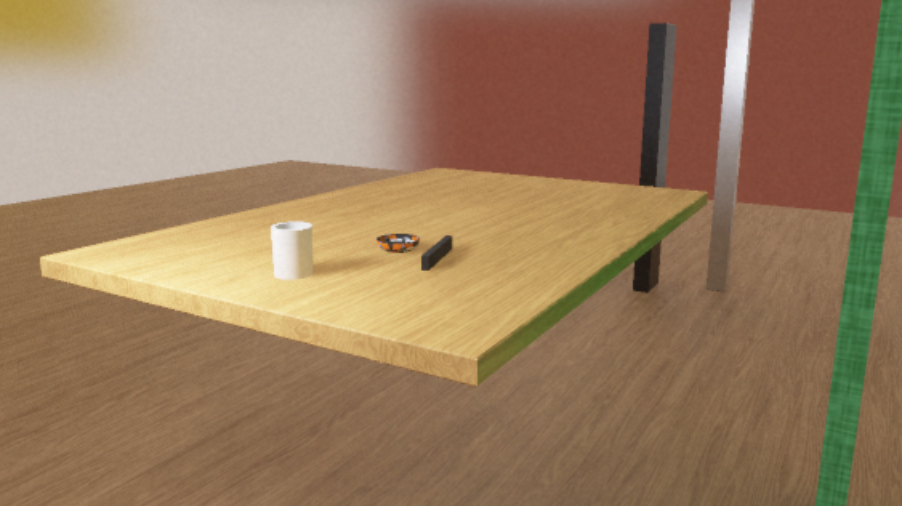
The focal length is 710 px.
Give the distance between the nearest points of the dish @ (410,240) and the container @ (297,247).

124 mm

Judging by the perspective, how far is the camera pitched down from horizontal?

15°

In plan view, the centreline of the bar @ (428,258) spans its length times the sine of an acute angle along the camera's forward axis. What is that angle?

75°

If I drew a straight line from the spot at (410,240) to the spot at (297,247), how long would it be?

222 mm

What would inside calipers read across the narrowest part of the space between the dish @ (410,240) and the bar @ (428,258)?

34 mm

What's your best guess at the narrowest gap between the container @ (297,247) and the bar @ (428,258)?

142 mm

